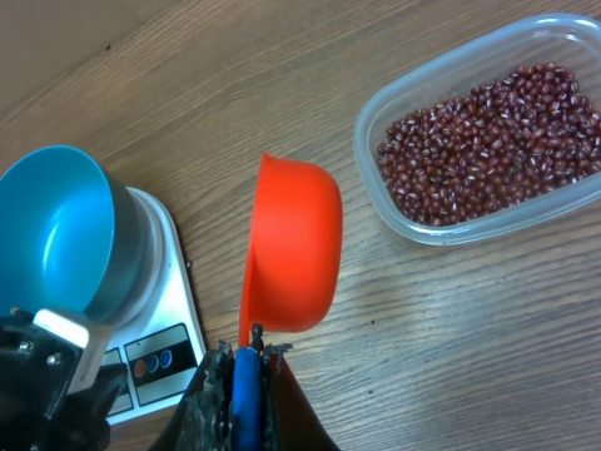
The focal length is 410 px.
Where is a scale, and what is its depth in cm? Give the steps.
Location: (155, 343)
Edge pixels: (145, 413), (172, 221)
Apparent size = √((172 - 145)² + (413 - 221)²) = 194 px
True size ≈ 17.3 cm
Distance = focal length × true size / apparent size = 410 × 17.3 / 194 = 36.6 cm
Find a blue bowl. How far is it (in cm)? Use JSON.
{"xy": [55, 256], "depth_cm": 40.5}
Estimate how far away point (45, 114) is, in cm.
53.7
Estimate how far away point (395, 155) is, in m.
0.296
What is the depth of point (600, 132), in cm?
25.2
